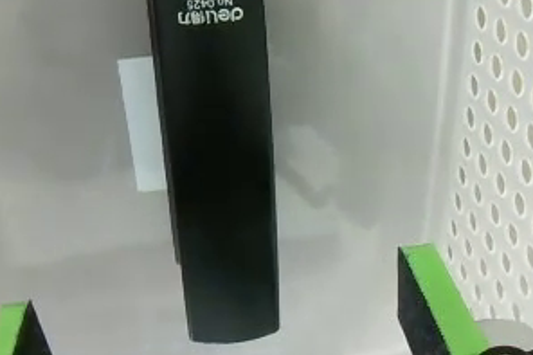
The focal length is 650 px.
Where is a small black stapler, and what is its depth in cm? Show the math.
Position in the image: (207, 136)
Endpoints: (162, 139), (271, 129)
Size in pixels = √((271 - 162)² + (139 - 129)²) = 109 px
Actual size ≈ 3.0 cm
Distance from the camera = focal length × actual size / size in pixels = 650 × 3.0 / 109 = 17.9 cm
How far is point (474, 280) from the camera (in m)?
0.213
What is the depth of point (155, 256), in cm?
24.0
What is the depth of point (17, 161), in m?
0.216
